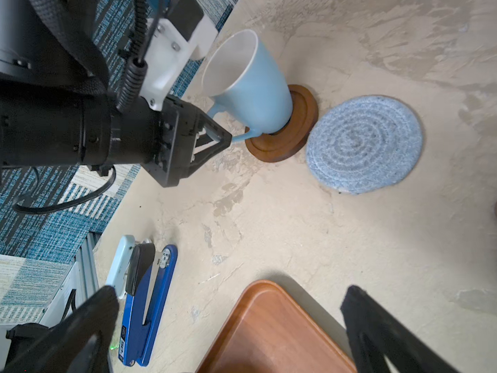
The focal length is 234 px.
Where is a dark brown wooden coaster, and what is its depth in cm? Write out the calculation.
Position in the image: (297, 126)
Opposite edges: (261, 160), (312, 95)
Size in pixels = √((312 − 261)² + (160 − 95)²) = 83 px
True size ≈ 10.2 cm
Depth = focal length × true size ÷ size in pixels = 234 × 10.2 ÷ 83 = 28.8 cm
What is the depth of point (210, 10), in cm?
62.1
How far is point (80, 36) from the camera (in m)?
0.121
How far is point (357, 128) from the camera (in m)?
0.249
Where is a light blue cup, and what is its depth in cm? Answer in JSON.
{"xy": [247, 83], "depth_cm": 24.0}
